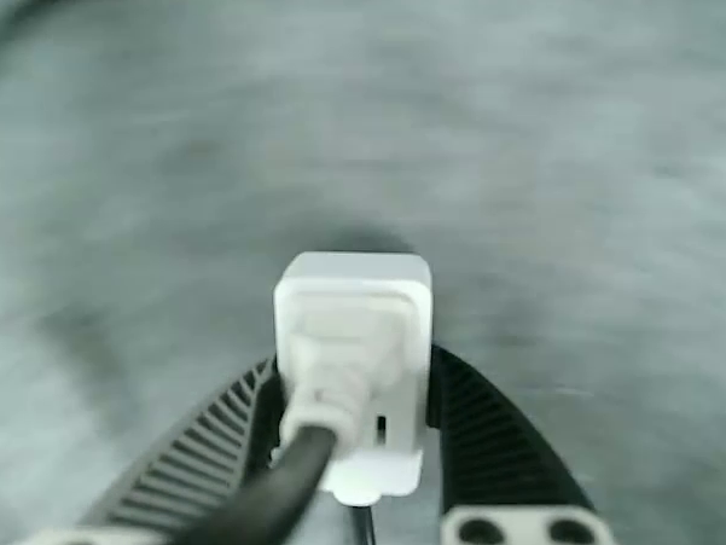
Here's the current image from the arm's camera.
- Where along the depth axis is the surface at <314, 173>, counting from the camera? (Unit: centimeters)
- That's 11.2 cm.
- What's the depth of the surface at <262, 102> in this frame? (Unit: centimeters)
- Its depth is about 10.9 cm.
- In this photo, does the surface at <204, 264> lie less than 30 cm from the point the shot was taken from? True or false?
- true
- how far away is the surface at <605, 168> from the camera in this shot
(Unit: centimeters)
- 10.5 cm.
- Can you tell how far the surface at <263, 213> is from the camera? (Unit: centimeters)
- The depth is 11.5 cm.
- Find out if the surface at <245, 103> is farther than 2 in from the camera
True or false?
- true
